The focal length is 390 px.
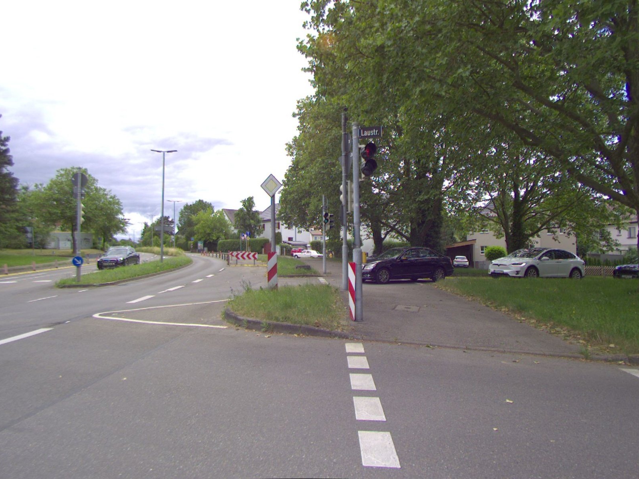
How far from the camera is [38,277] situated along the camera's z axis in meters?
18.8

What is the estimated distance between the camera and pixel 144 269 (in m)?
21.1

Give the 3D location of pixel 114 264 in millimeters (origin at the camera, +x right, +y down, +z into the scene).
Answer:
(-12299, 1426, 23232)

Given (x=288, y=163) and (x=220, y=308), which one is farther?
(x=288, y=163)

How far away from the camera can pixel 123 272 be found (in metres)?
18.3

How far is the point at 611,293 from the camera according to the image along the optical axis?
33.3 feet

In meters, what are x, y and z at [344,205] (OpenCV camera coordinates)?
(0.71, -0.94, 11.40)

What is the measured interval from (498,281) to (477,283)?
1.31 m

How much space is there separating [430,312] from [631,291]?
6.77 meters

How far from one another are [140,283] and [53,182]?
5623cm

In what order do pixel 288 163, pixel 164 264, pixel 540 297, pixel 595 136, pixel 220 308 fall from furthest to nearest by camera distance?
pixel 288 163
pixel 164 264
pixel 595 136
pixel 540 297
pixel 220 308

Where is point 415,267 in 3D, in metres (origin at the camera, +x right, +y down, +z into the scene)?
(3.83, 1.07, 15.78)

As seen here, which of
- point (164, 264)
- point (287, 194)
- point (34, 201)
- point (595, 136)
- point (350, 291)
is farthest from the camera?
point (34, 201)

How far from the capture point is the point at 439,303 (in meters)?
8.78

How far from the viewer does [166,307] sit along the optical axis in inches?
354

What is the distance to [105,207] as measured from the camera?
59.9 m

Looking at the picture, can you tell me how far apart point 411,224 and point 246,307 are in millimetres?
22849

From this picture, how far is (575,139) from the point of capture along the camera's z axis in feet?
33.2

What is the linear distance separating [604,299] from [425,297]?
376 centimetres

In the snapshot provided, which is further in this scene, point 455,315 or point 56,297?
point 56,297

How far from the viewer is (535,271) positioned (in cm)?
1590

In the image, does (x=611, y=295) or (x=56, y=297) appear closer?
(x=611, y=295)

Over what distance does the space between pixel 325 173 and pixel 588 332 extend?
21318 mm
